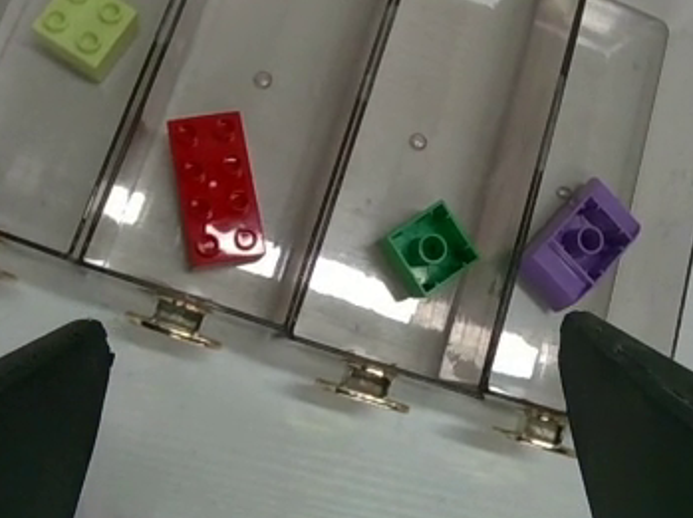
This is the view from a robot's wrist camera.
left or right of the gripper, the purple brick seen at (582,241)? Right.
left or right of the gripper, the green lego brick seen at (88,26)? Left.
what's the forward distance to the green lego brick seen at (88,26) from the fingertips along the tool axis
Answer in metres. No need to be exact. 0.20 m.
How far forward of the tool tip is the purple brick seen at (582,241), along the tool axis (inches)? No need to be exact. 6 in.
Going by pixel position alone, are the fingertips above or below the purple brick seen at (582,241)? Below.
